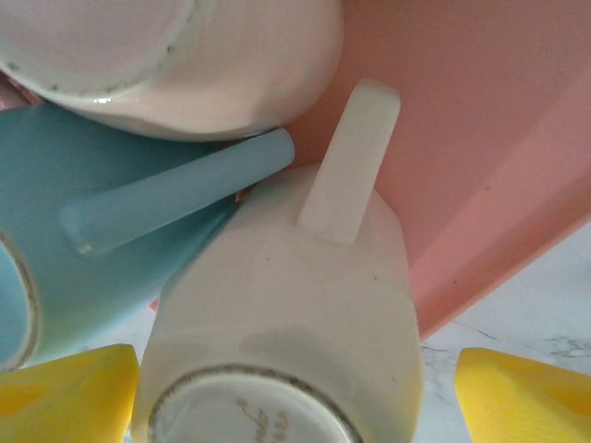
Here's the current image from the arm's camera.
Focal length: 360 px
Moving the white mug at (179,69) toward the light blue mug at (107,209): up or down, as seen in the picture?
A) down
B) up
A

Gripper needs clearance from the light blue mug at (107,209). Right or left?
A) right
B) left
A

Horizontally, is the white mug at (179,69) to the left or right of the gripper in the frame?
A) right
B) left
B

